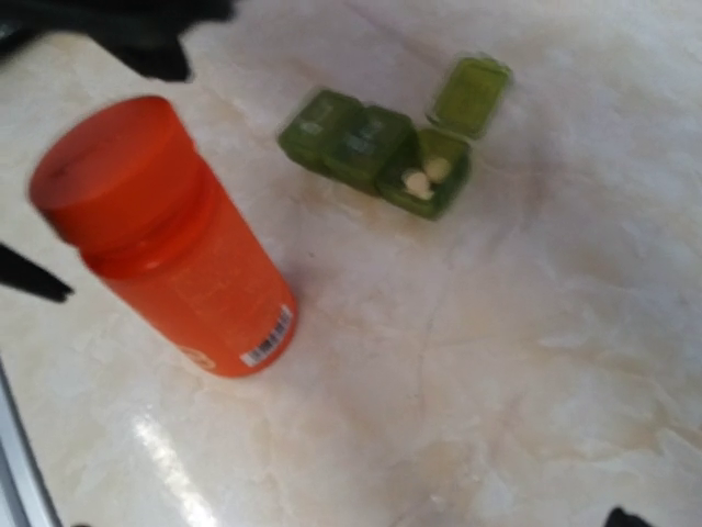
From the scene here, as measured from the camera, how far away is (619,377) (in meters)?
0.19

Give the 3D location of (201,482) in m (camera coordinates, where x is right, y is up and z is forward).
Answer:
(-0.057, -0.087, 0.211)

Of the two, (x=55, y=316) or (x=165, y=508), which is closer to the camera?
(x=165, y=508)

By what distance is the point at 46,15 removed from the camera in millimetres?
62

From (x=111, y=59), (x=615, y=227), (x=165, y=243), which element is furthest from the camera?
(x=111, y=59)

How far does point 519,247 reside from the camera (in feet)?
0.76

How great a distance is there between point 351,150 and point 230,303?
9.7cm

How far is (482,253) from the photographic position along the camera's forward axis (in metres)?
0.23

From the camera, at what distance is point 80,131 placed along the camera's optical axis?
0.540ft

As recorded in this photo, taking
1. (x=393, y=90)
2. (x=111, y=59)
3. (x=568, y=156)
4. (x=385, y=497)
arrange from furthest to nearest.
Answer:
(x=111, y=59), (x=393, y=90), (x=568, y=156), (x=385, y=497)

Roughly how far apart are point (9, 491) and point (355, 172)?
0.714ft

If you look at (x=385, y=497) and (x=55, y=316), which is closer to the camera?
(x=385, y=497)

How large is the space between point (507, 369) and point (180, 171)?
5.43 inches

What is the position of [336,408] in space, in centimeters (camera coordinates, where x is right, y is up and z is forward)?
(-0.4, -5.7, 21.5)

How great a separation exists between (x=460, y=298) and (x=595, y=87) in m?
0.14

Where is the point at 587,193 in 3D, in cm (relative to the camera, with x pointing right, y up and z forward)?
(10.8, 3.1, 23.8)

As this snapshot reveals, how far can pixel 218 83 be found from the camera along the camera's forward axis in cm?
34.1

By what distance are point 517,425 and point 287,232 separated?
136 millimetres

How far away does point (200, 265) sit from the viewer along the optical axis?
171 millimetres

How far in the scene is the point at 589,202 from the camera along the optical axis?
0.773 feet

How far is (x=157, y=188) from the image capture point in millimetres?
147

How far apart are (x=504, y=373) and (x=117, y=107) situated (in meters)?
0.17

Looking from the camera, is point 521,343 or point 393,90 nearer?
point 521,343
